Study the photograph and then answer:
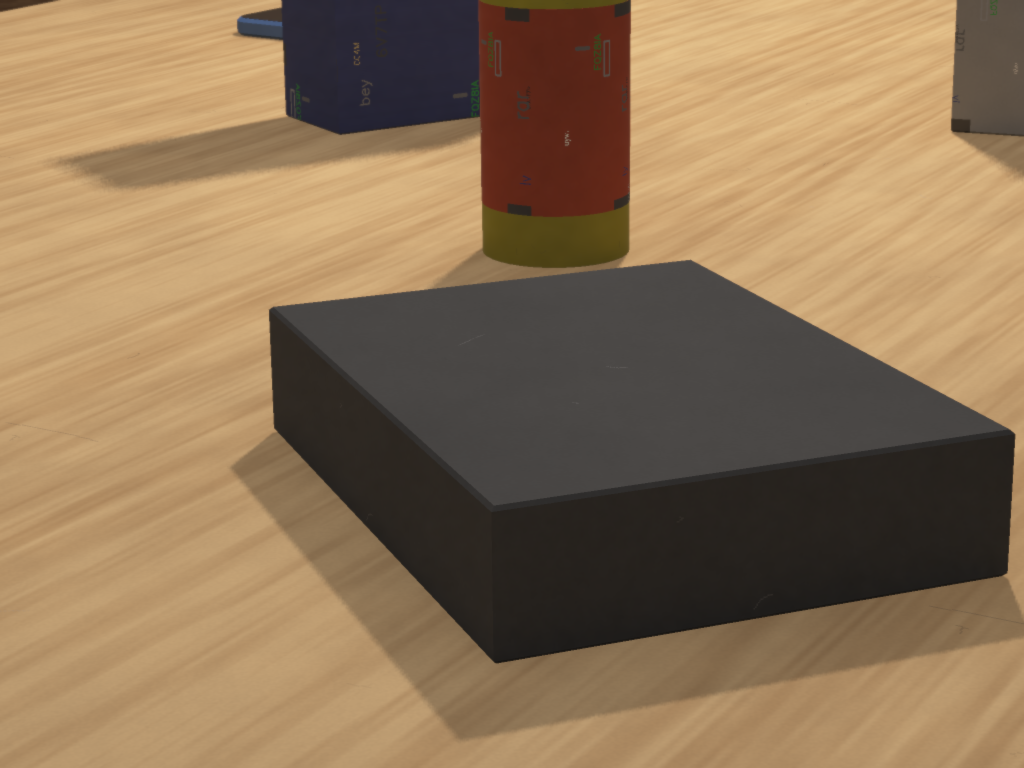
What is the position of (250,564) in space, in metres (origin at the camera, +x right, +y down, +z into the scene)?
(-0.051, 0.035, 0.459)

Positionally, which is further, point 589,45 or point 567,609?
point 589,45

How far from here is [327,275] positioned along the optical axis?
2.188 ft

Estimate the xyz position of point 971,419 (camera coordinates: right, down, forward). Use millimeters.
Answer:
(87, 7, 445)

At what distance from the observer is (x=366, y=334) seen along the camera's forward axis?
0.50 m

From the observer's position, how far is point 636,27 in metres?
1.08

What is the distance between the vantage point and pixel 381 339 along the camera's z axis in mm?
501

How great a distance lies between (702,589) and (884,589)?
0.125ft

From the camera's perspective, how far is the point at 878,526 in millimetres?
434

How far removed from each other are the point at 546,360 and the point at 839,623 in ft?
0.30

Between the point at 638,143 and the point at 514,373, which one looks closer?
the point at 514,373

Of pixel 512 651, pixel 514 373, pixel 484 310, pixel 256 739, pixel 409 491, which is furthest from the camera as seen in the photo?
pixel 484 310

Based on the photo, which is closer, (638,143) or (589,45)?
(589,45)

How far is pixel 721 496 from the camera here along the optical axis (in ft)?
1.38

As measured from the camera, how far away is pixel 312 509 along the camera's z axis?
0.49 m

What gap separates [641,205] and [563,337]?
0.822 ft

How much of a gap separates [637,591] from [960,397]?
0.16 metres

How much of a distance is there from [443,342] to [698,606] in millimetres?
101

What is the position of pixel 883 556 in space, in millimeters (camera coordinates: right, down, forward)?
(69, 32, 436)

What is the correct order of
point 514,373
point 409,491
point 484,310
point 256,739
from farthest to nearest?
point 484,310 → point 514,373 → point 409,491 → point 256,739

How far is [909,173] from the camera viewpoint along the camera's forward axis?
785 millimetres

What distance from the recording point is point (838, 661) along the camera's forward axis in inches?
16.24

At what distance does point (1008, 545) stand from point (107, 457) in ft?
0.65
